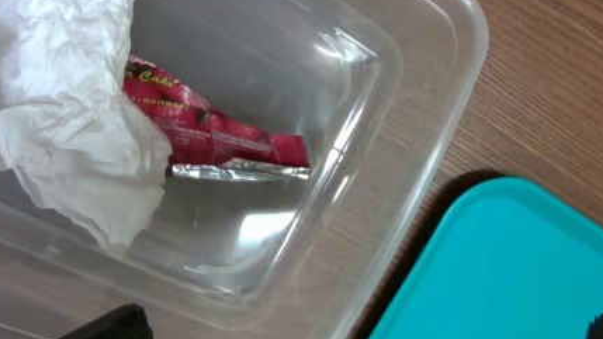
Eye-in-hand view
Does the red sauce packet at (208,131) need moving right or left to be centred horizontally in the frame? right
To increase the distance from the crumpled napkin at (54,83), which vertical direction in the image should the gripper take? down
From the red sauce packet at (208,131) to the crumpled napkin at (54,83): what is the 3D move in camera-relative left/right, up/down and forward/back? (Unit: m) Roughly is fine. 0.06 left, then 0.02 up, then 0.03 back
